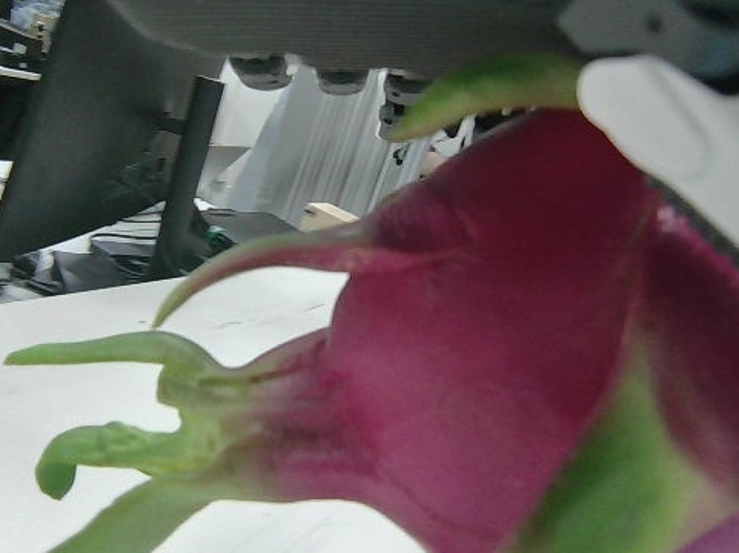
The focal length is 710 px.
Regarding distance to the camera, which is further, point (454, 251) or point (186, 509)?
point (186, 509)

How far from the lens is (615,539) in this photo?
103 mm

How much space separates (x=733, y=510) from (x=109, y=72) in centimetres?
79.6

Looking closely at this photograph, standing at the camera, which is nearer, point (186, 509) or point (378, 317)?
point (378, 317)

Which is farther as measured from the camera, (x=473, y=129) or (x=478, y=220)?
(x=473, y=129)

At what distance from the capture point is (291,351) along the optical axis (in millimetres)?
133

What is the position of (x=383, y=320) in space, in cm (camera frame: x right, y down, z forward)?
(0.2, 0.7, 11.7)

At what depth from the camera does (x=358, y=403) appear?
4.76 inches

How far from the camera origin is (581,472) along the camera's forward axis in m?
0.105

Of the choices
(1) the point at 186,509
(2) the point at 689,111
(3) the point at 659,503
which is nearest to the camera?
(2) the point at 689,111

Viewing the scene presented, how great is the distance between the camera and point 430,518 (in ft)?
0.383

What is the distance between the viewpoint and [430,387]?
11.3cm

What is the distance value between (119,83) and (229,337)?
0.321 metres

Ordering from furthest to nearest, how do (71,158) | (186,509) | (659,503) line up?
(71,158)
(186,509)
(659,503)

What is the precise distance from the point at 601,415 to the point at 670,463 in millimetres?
11

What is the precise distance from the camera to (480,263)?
11.1 cm

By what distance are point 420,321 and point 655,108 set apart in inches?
1.98

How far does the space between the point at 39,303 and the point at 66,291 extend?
15.9 centimetres

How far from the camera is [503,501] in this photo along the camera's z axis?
0.111m

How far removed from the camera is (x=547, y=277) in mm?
108

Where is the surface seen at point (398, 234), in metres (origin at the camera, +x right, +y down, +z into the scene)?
(0.005, -0.007, 0.117)

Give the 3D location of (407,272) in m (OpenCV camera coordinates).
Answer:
(0.006, -0.001, 0.115)

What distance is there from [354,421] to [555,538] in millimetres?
36
